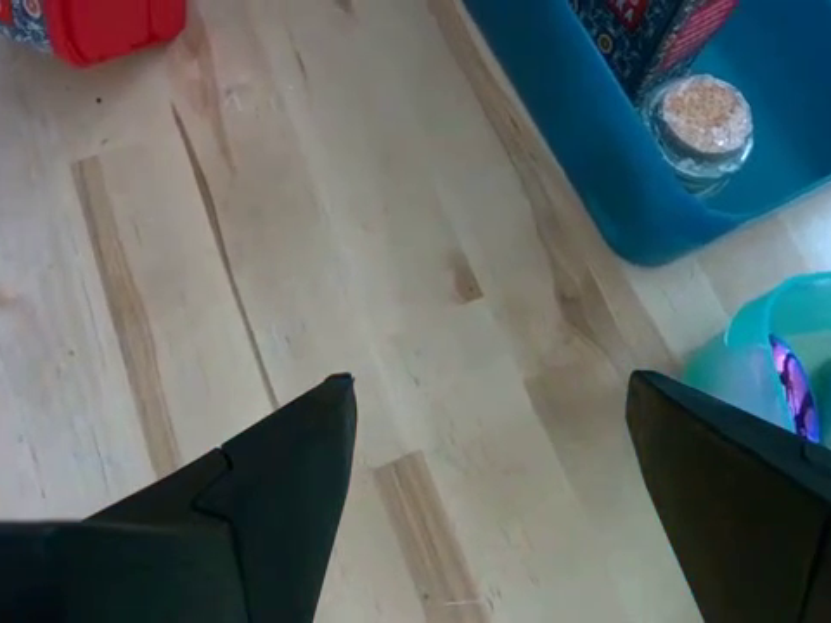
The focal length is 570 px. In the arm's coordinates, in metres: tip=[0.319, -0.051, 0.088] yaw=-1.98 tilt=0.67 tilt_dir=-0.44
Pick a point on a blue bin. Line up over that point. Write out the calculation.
Blue bin: at (802, 104)
Spot straight below the gripper: (474, 445)
Error right in the image ~ 0.153 m
Error up in the image ~ 0.153 m
Image right, in the arm's axes = (cos(yaw), sin(yaw)) = (cos(-1.98), sin(-1.98)) = (-0.398, -0.917)
Image up, in the arm's axes = (-sin(yaw), cos(yaw)) = (0.917, -0.398)
Move = error right * image right + error up * image up = 0.153 * (-0.398, -0.917) + 0.153 * (0.917, -0.398) = (0.079, -0.201) m
Goal = tip + move = (0.319, -0.051) + (0.079, -0.201) = (0.398, -0.252) m
Distance to move = sqrt(0.079**2 + (-0.201)**2) = 0.216 m
Lined up to begin with (within 0.02 m)? 0.216 >= 0.02, so no
